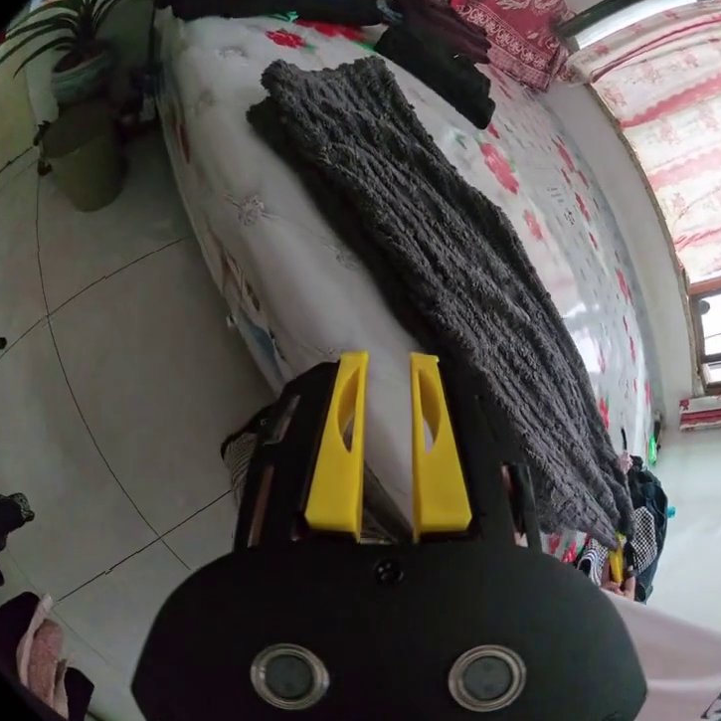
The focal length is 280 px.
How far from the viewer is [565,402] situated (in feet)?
1.35

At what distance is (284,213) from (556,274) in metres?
0.64

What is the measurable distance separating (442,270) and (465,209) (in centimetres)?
14.2

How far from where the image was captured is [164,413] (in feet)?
2.80

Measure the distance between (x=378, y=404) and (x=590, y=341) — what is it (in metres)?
0.74

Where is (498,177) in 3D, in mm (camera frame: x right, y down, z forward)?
(306, -422, 508)

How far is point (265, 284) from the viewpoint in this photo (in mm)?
281

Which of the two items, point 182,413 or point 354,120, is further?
point 182,413

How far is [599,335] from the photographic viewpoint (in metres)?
0.70

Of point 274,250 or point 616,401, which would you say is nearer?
point 274,250

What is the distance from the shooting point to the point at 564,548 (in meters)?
0.46

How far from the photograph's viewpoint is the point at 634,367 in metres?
1.03

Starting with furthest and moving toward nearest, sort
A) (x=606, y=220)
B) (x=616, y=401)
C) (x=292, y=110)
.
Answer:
(x=606, y=220) → (x=616, y=401) → (x=292, y=110)

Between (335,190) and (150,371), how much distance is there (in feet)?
3.12

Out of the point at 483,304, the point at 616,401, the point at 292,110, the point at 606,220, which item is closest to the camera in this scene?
the point at 292,110

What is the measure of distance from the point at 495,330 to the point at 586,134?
79.55 inches

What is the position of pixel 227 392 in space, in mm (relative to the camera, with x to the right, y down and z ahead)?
(-492, 116, 975)

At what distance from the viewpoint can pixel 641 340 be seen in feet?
4.10

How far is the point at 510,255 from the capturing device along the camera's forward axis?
384mm

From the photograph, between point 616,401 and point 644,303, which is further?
point 644,303

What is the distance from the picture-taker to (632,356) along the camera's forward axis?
101.7 centimetres

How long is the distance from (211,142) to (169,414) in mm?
911

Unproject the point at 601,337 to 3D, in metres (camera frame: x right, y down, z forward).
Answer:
(0.799, -0.074, 0.713)
